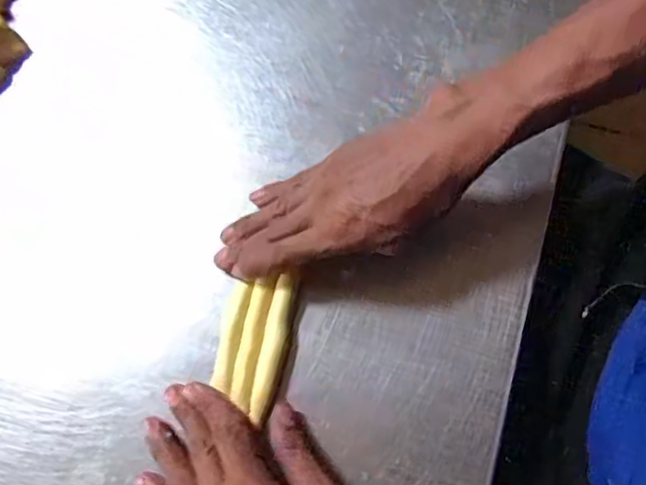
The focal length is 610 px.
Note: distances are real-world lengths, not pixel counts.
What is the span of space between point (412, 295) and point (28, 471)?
0.273 metres

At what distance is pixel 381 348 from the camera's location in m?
0.420

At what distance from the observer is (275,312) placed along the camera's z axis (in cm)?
42.2

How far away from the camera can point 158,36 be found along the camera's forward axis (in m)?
0.533

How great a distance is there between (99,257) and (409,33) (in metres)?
0.295

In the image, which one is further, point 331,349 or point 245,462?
point 331,349

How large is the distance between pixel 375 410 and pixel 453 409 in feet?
0.174

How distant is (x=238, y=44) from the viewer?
1.701ft

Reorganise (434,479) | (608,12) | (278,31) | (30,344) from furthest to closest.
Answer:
(278,31) → (30,344) → (434,479) → (608,12)

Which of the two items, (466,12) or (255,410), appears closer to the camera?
(255,410)

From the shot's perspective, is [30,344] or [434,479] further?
[30,344]

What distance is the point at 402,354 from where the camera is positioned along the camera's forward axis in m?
0.418

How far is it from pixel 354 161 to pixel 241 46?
7.21 inches

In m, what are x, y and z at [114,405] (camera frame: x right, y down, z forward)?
(-0.136, 0.109, 0.434)

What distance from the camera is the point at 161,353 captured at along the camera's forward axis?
0.443 m

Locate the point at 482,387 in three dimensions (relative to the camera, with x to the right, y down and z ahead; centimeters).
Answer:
(10.9, 9.9, 40.6)

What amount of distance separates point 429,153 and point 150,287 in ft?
0.739

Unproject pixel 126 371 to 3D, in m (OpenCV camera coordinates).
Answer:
(-0.131, 0.088, 0.442)

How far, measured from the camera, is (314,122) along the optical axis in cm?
48.4

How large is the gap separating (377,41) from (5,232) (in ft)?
1.039

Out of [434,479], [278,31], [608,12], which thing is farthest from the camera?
[278,31]

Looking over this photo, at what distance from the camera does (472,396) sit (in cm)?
40.5

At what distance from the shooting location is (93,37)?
539 millimetres
